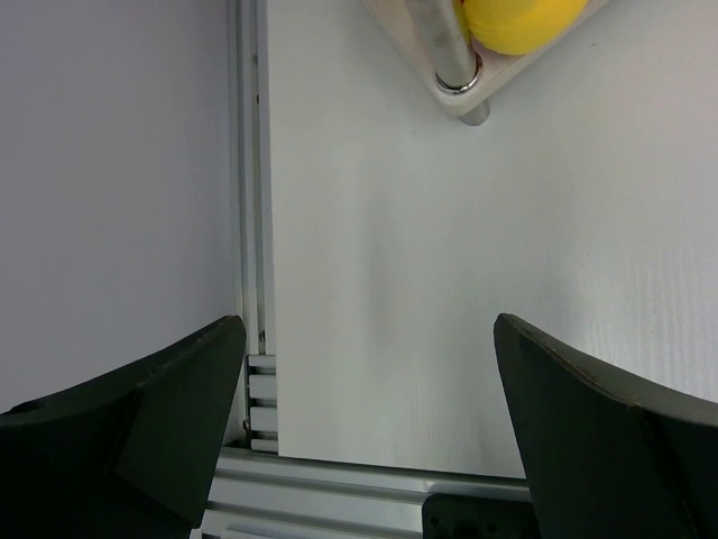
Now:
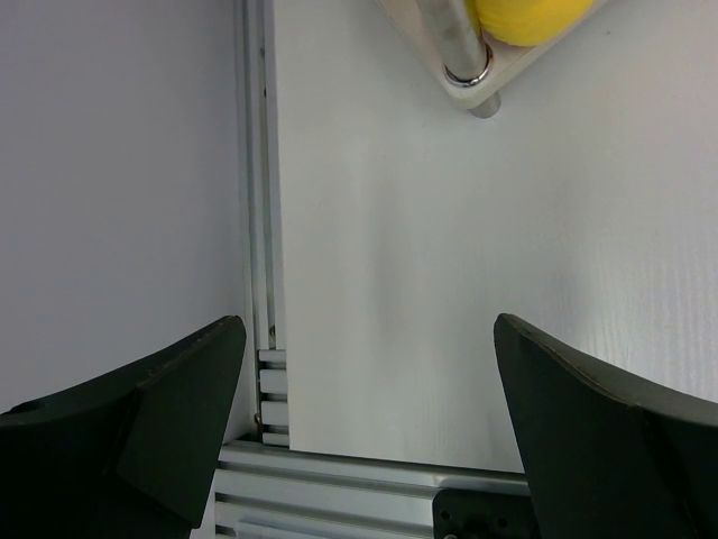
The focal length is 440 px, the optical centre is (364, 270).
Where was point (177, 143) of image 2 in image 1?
[169, 147]
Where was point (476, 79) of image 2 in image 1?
[466, 86]
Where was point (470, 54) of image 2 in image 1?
[460, 61]
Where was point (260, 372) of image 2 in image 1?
[250, 377]
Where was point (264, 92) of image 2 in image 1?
[256, 98]
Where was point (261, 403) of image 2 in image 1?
[250, 409]
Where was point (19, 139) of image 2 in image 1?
[8, 140]
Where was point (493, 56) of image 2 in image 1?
[482, 65]
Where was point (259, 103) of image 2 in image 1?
[252, 109]
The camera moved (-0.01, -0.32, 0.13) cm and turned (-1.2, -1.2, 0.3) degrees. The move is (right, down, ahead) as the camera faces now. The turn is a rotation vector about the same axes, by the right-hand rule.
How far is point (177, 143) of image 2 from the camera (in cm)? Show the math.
Same point in image 1: (169, 147)
Lens distortion: small
With the camera's turn undone = (169, 147) rotated by (1.2, 1.2, -0.3) degrees = (178, 139)
Shift in y = 139 - 143 = -4 px, too small to triangulate
Estimated depth ~ 39.6 cm
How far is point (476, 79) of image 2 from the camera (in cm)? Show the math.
Same point in image 1: (466, 86)
Lens distortion: small
With the camera's turn undone = (466, 86) rotated by (1.2, 1.2, -0.3) degrees = (476, 74)
Shift in y = 74 - 79 = -5 px, too small to triangulate
Estimated depth ~ 26.4 cm
